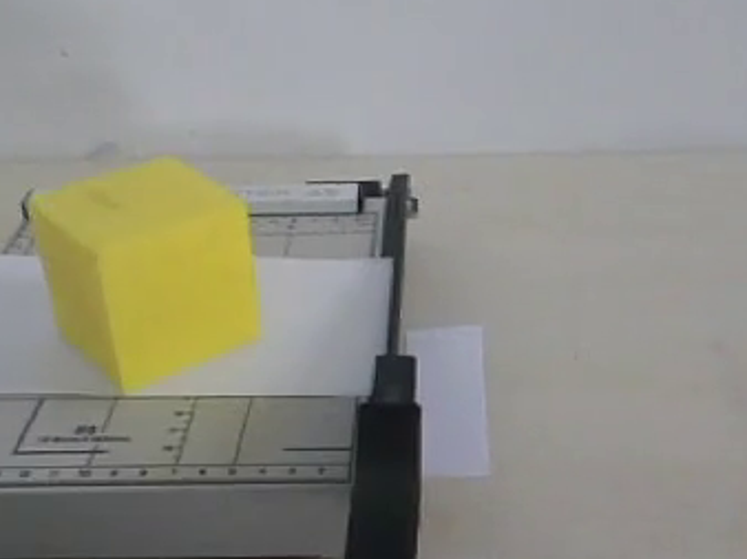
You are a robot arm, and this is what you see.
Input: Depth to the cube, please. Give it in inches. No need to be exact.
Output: 15 inches
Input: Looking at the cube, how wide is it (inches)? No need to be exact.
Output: 3 inches
